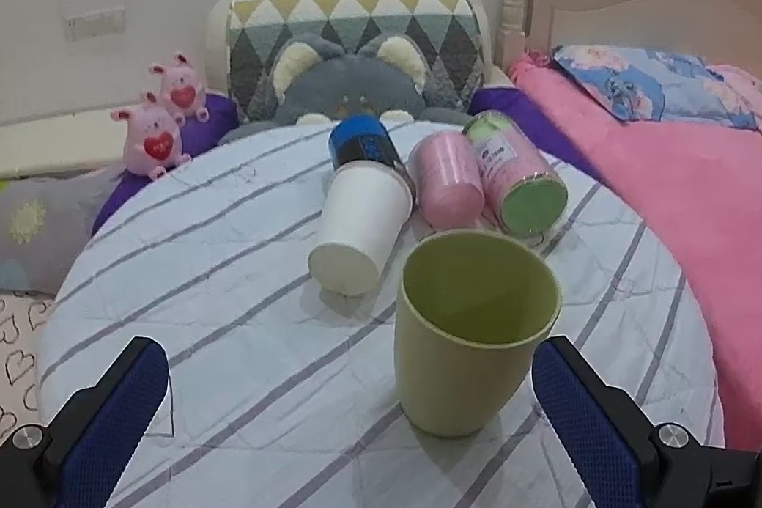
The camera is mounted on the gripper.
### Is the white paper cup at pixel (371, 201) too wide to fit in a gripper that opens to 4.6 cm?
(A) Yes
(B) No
(A)

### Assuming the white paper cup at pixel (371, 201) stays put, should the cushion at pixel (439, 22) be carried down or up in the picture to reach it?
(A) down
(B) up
(A)

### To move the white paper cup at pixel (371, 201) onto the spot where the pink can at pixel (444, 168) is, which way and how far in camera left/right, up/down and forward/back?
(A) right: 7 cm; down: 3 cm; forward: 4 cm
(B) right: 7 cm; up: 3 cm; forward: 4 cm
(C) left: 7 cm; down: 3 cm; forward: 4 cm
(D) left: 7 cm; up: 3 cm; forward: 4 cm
(B)

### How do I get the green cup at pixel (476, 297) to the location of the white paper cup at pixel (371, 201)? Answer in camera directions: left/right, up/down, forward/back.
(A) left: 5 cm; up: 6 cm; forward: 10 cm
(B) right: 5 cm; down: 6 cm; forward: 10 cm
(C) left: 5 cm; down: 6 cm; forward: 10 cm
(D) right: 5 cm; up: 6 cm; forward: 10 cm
(A)

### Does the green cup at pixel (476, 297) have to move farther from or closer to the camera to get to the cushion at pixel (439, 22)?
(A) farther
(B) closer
(A)

